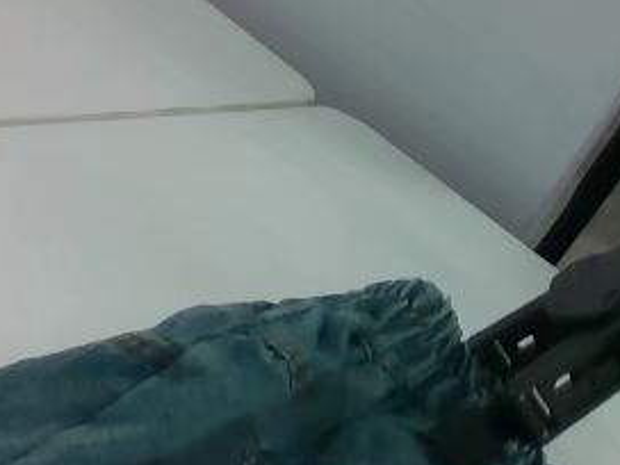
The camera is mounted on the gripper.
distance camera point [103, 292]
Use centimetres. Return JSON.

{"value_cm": 52.3}

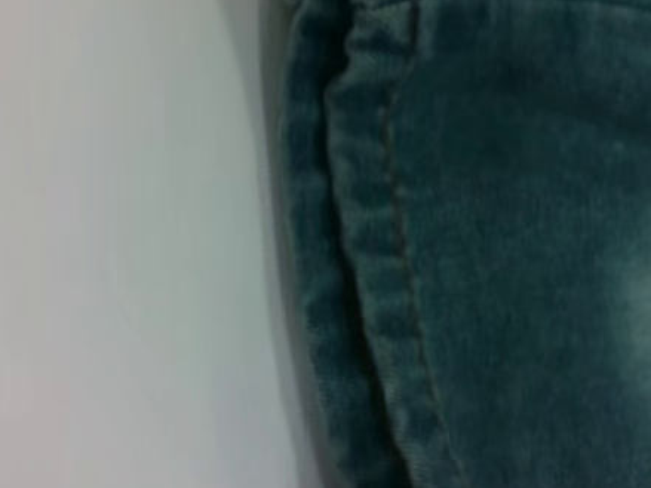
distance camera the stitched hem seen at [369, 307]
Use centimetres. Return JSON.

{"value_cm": 18.4}

